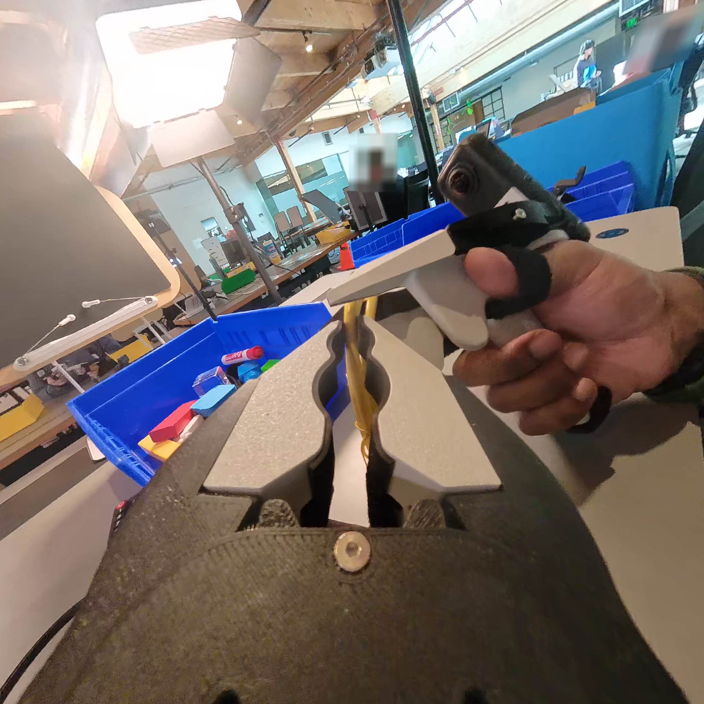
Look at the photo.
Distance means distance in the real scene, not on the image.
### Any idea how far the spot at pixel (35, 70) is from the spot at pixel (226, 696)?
5.209 metres

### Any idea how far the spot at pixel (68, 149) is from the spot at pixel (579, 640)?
5.321 metres

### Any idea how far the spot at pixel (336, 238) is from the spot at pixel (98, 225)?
2.177 metres

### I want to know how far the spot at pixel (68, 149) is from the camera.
3.434 metres

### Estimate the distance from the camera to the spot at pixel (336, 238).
2.539 metres

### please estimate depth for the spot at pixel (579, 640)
0.041 metres

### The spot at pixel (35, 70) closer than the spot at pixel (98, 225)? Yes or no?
no

